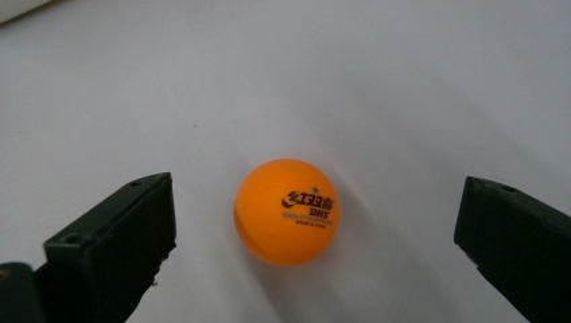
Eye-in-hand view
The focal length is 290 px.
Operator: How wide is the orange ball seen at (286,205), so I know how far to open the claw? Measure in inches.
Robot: 1.5 in or so.
